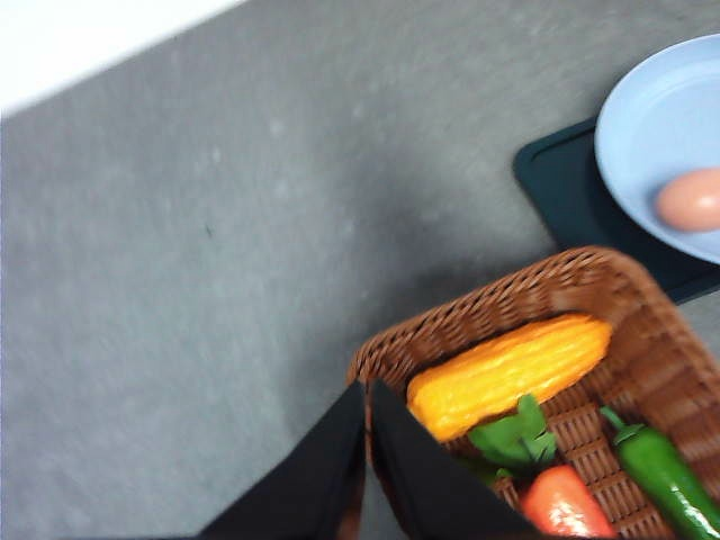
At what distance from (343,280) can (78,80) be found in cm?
44.0

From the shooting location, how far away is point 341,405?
11.1 centimetres

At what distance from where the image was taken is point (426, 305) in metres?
0.401

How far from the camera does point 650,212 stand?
1.265 ft

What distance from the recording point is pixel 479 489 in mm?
79

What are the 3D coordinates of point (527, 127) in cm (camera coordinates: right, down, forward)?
(13.3, -12.4, 44.9)

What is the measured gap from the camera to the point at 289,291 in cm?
43.1

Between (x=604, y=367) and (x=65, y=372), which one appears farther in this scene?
(x=65, y=372)

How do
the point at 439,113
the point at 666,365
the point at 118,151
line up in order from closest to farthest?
the point at 666,365 → the point at 439,113 → the point at 118,151

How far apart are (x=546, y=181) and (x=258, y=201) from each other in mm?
256

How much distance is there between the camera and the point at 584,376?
1.130 ft

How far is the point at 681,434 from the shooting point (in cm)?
30.4

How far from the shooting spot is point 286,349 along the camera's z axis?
0.411 m

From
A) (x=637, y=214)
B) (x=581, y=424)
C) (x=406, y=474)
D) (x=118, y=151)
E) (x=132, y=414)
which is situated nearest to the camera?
(x=406, y=474)

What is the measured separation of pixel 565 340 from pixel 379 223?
188mm

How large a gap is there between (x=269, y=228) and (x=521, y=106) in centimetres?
25.2

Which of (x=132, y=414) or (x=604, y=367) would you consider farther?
(x=132, y=414)

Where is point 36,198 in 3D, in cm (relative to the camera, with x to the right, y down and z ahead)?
(-35.5, -7.4, 54.0)

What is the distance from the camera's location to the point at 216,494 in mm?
376

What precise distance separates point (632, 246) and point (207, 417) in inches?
13.76

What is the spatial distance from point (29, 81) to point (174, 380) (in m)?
0.421

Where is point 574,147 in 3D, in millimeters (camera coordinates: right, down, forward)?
(166, -101, 427)

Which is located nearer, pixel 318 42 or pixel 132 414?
pixel 132 414
